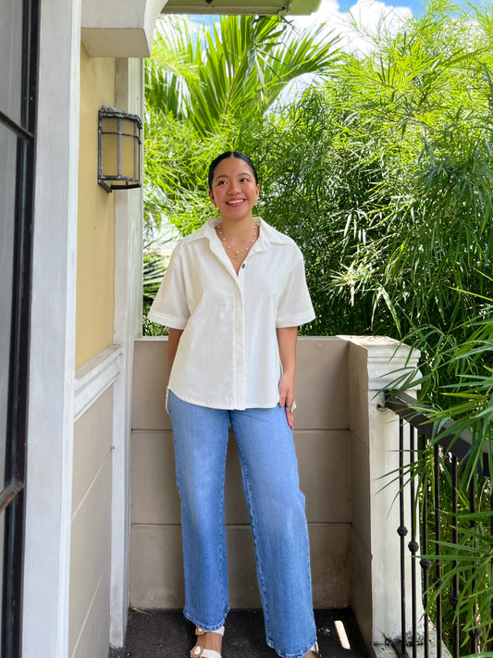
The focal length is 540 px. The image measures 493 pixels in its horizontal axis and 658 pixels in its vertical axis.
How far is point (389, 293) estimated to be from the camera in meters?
2.60

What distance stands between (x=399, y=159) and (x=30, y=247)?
2079 mm

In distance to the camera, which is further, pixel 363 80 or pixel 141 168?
pixel 363 80

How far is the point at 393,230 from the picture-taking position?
2.66 m

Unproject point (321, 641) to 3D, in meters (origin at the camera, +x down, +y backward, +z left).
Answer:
(1.18, -2.02, -0.28)

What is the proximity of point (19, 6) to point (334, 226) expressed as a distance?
199 cm

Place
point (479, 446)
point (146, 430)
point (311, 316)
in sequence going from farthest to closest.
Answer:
point (146, 430)
point (311, 316)
point (479, 446)

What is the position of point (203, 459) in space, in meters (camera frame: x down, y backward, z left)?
(0.44, -1.81, 0.14)

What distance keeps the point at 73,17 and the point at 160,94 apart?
3.62m

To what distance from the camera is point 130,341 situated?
7.05 ft

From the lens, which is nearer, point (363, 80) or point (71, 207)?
point (71, 207)

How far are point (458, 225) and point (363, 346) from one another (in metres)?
0.60

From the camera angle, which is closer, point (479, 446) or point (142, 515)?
point (479, 446)

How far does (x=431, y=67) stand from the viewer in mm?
2844

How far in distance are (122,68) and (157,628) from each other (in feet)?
7.09

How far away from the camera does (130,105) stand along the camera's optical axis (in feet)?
6.83

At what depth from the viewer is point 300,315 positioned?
72.9 inches

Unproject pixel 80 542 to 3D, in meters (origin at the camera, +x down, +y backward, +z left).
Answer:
(0.58, -1.47, 0.46)

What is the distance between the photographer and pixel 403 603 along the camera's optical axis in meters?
1.85

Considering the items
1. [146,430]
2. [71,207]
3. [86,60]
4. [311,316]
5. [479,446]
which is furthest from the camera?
[146,430]

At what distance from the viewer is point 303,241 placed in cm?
288

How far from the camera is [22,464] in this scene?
117 centimetres

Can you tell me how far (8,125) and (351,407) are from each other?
1.60 meters
